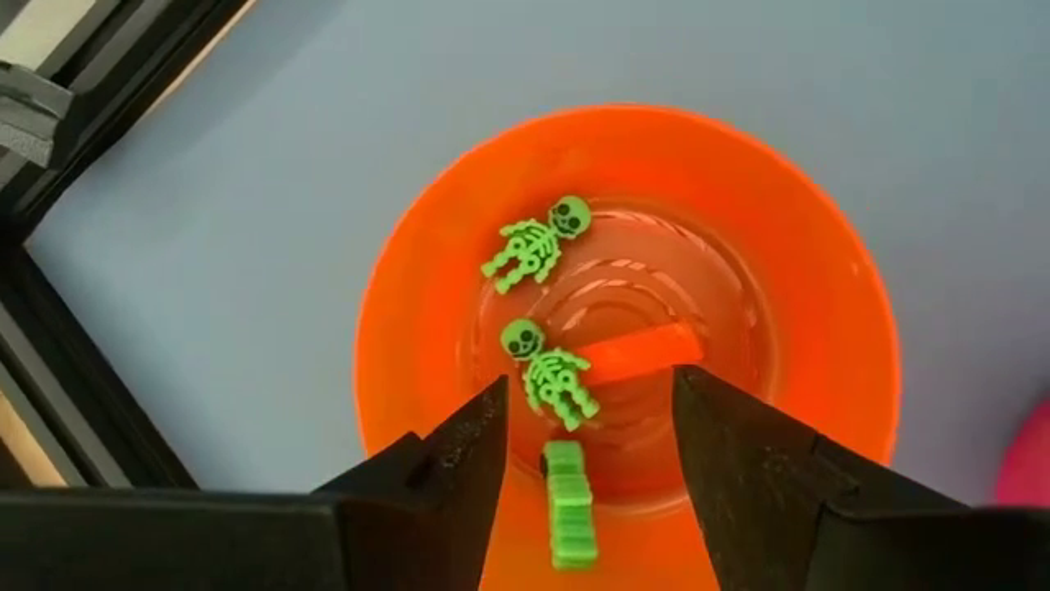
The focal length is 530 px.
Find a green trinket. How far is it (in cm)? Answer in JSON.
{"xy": [568, 503], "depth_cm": 13.4}
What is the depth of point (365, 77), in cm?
16.9
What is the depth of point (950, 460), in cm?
14.4
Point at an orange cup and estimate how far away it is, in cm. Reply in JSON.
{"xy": [632, 304], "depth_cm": 15.5}
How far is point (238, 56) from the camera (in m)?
0.18
